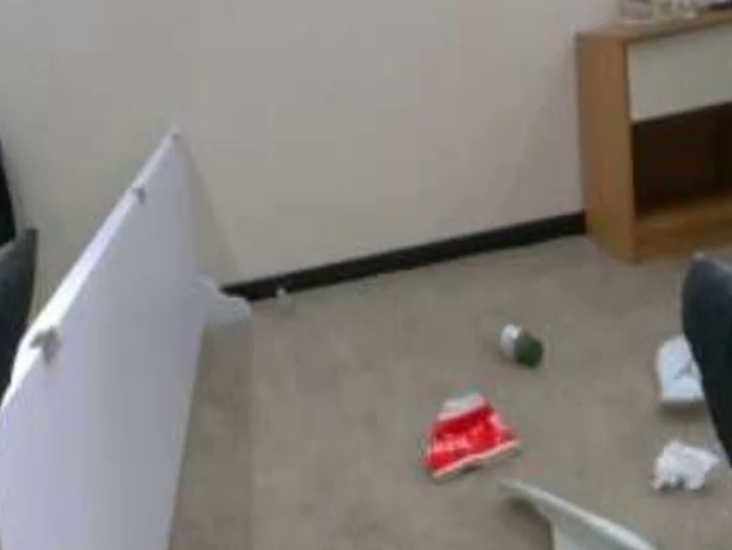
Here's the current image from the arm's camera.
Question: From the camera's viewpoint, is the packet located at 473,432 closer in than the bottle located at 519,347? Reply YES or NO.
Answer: YES.

